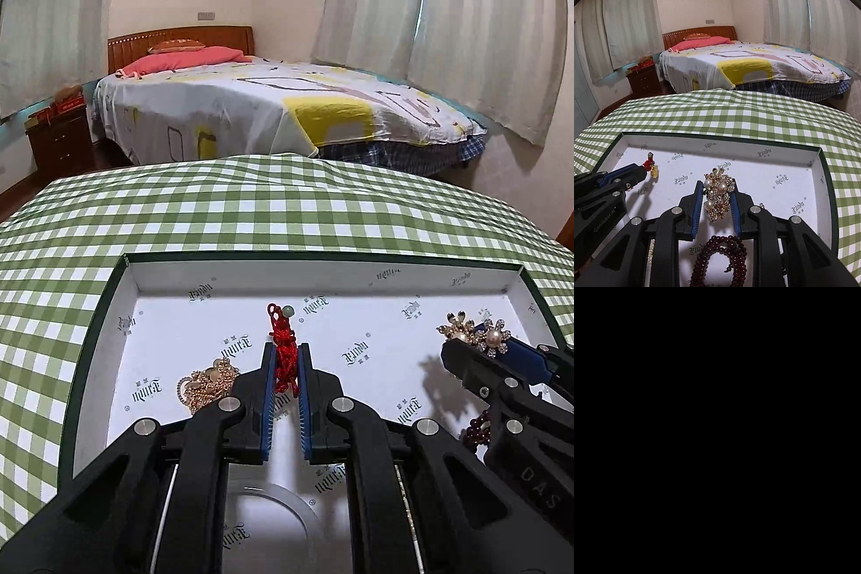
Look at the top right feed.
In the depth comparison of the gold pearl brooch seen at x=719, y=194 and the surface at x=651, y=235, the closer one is the surface at x=651, y=235.
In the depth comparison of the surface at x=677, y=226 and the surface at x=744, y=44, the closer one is the surface at x=677, y=226.
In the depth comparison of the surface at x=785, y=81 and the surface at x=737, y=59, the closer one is the surface at x=737, y=59.
